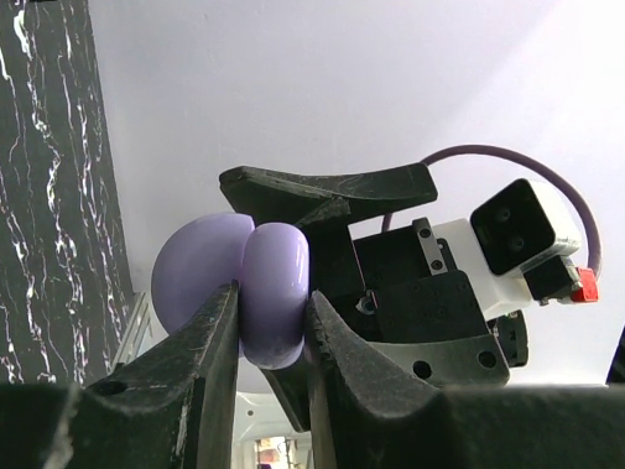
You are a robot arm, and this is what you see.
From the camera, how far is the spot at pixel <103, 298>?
Approx. 0.615 m.

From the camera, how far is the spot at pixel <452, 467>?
Approx. 0.034 m.

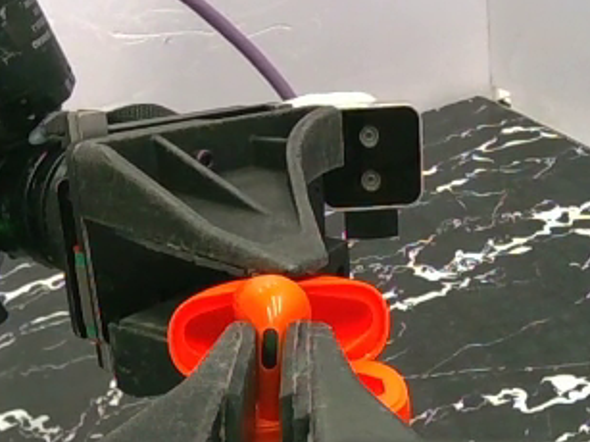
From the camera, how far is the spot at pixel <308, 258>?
Approx. 0.168 m.

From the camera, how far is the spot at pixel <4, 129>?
Approx. 0.273 m.

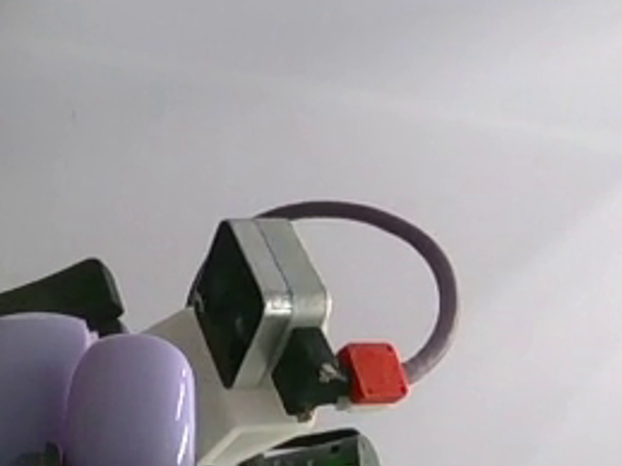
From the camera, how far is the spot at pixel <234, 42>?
Approx. 0.875 m.

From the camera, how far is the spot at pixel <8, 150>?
Approx. 0.817 m.

